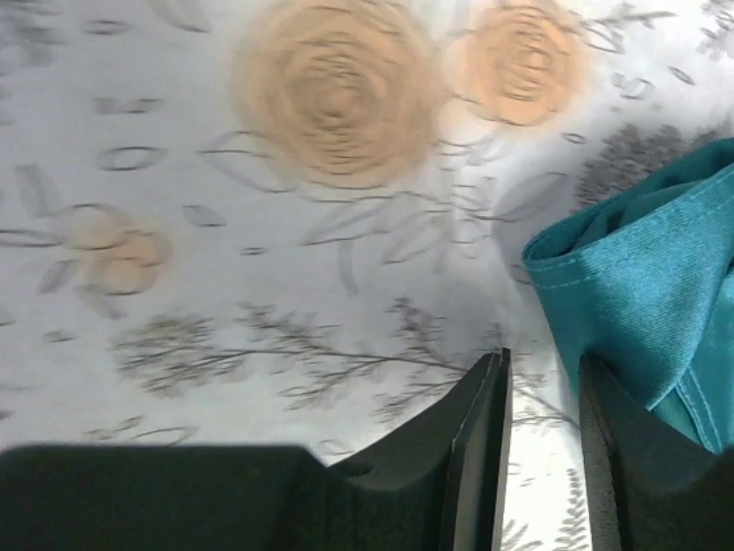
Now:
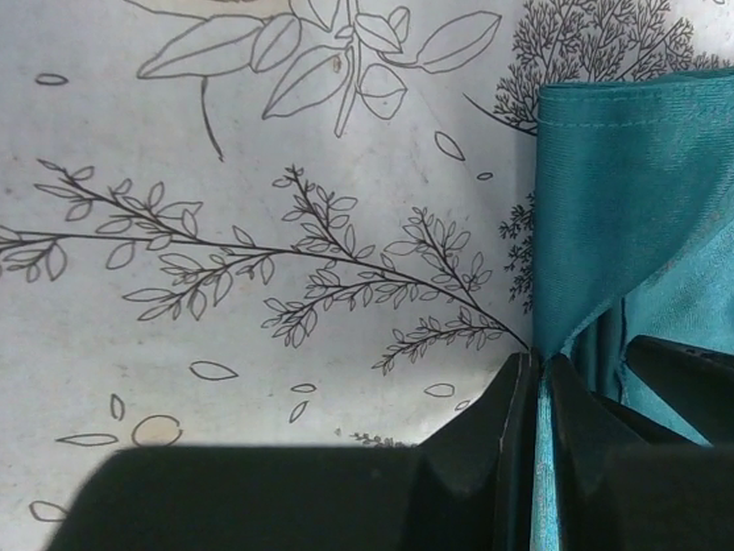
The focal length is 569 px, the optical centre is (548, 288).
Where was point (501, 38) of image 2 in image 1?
[564, 191]
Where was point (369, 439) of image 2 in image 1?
hidden
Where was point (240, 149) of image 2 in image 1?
[366, 287]
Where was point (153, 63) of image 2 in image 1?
[315, 235]
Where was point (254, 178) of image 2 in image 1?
[375, 307]
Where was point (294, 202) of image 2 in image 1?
[401, 322]
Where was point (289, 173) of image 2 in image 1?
[399, 302]
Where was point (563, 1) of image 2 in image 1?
[617, 157]
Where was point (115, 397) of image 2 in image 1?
hidden
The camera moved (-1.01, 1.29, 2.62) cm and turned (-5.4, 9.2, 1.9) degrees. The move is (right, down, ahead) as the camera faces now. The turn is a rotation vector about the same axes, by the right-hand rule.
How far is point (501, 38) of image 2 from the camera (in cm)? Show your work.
Match in image 1: (564, 191)
Lens distortion: small
Corrected for the turn = (564, 191) rotated by (5.4, -9.2, -1.9) degrees = (467, 135)
Parallax in y = 135 - 38 = 97 px
Pixels from centre = 135 - 288 = -153 px
Depth = (focal length * move down - pixels from centre * move ahead) / parallax = (569 * 1.29 - (-153) * 2.62) / 97 = (734.01 - (-400.86)) / 97 = 1134.87 / 97 = 11.7 cm
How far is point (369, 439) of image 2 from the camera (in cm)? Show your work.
Match in image 1: hidden, so can't triangulate
Depth by eye: about 13.2 cm
